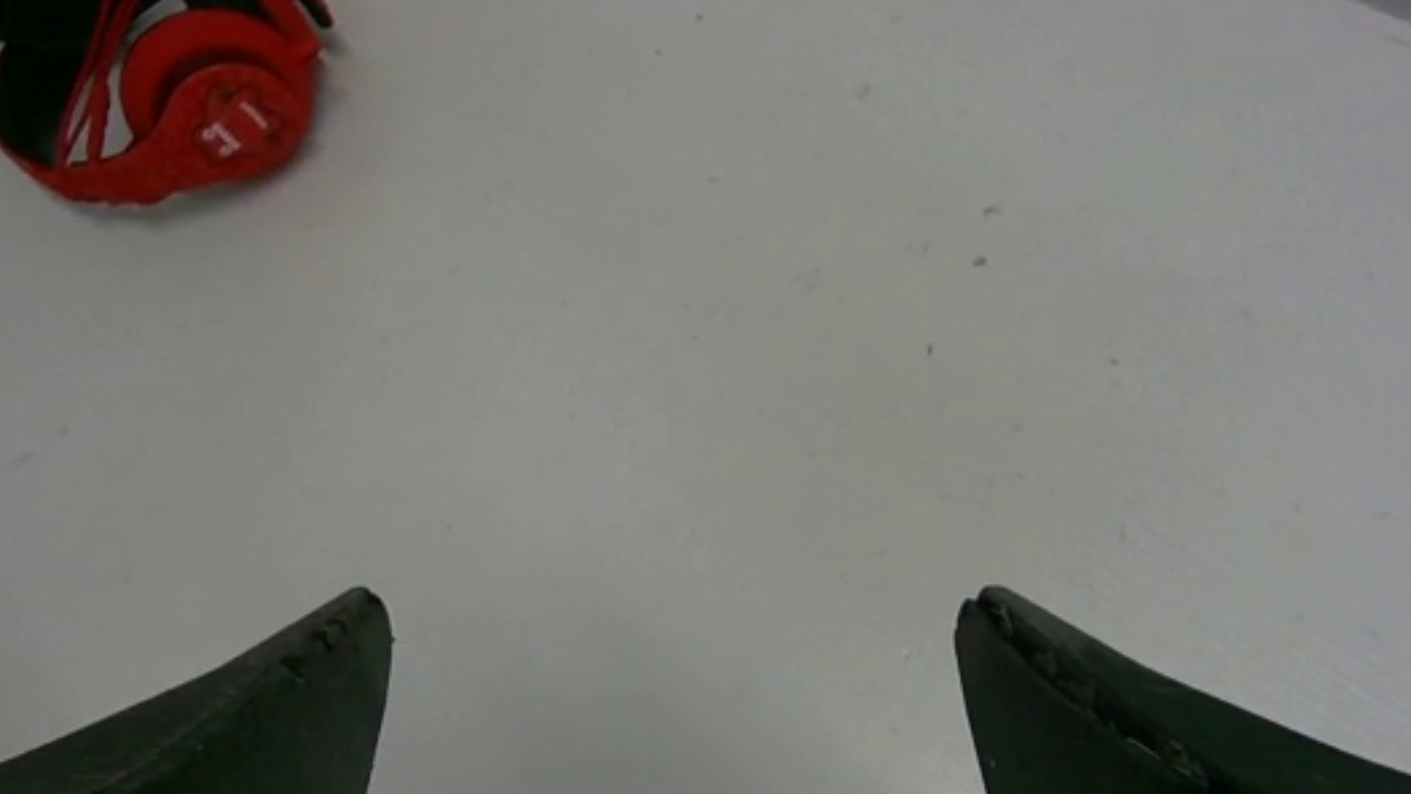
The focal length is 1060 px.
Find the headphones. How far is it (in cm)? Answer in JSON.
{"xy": [218, 81], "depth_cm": 47.8}
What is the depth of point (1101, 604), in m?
0.389
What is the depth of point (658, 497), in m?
0.436
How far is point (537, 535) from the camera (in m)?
0.439
